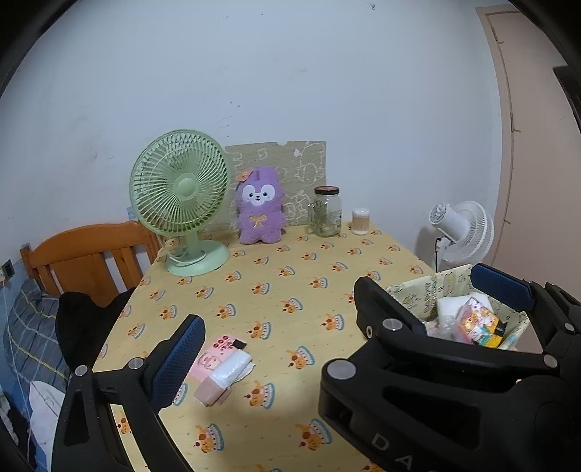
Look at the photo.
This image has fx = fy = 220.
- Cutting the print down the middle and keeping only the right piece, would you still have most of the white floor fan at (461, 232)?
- Yes.
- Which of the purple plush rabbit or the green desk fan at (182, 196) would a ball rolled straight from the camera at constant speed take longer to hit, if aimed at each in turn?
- The purple plush rabbit.
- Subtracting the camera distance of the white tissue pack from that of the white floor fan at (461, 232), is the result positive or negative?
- Positive.
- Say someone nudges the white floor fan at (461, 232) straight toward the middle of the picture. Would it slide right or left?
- Left.
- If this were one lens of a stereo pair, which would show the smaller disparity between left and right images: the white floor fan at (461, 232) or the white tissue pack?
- The white floor fan.
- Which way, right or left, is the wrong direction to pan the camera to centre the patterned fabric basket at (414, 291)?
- Left.
